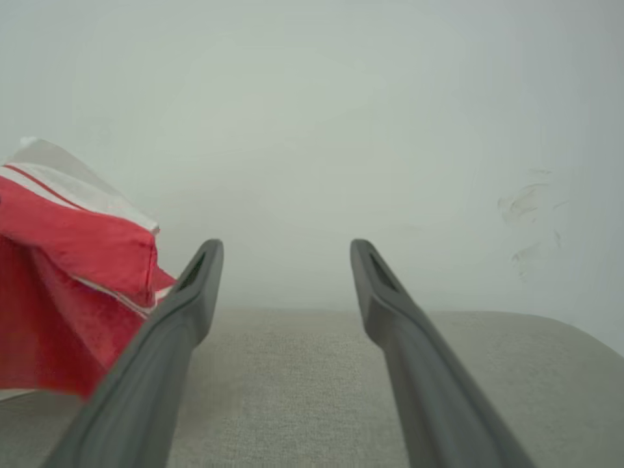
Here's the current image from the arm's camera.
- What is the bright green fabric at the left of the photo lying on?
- The fabric at the left is red and white, not green, and it appears to be on a grey surface.
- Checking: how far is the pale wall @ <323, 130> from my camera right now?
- Depth: 540 millimetres.
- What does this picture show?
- Two dark gripper fingers reach over a grey surface in front of a pale wall, with a piece of red and white fabric at the left.
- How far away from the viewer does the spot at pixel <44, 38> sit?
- Depth: 493 millimetres.
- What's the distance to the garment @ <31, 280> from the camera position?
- It's 191 millimetres away.
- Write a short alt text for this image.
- A gripper's view of red and white cloth beside an otherwise bare grey surface and a pale wall.
